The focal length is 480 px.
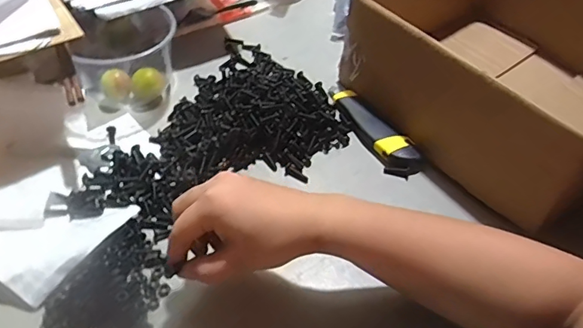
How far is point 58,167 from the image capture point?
0.498m

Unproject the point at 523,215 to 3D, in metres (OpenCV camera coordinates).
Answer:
(0.221, 0.049, 0.460)

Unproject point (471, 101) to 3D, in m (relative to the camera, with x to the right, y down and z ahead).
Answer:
(0.167, -0.058, 0.449)

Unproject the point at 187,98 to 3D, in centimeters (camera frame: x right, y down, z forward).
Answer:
(-12.8, -8.1, 58.9)

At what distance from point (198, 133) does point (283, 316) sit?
0.215m

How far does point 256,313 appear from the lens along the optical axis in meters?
0.461

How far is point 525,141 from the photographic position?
0.422 metres

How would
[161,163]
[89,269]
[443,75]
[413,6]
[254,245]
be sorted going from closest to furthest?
1. [254,245]
2. [89,269]
3. [443,75]
4. [161,163]
5. [413,6]

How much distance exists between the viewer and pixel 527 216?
0.458 metres

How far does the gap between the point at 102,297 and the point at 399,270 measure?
24.5cm

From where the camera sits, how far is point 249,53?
0.663 meters

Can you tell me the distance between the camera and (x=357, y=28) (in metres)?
0.558

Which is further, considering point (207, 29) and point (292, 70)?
point (207, 29)

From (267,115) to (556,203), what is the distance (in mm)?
293

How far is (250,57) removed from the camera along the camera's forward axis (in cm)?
65.5

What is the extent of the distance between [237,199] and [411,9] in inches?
22.86

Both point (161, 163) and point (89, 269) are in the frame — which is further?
point (161, 163)

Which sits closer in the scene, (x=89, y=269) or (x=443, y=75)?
(x=89, y=269)

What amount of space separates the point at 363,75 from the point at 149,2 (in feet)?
0.884

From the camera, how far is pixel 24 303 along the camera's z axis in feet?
1.315

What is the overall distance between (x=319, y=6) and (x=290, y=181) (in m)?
0.371

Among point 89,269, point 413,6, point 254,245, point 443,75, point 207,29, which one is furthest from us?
point 413,6

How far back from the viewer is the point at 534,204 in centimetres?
44.6
